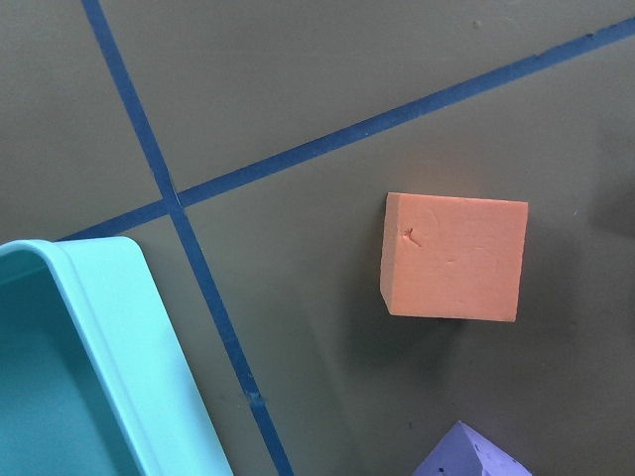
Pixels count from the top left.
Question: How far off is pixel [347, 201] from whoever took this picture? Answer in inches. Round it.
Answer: ~11 inches

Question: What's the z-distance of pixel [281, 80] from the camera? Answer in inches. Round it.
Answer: ~11 inches

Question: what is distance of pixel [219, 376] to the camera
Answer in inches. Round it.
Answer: ~12 inches

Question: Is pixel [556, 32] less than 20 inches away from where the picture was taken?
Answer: yes

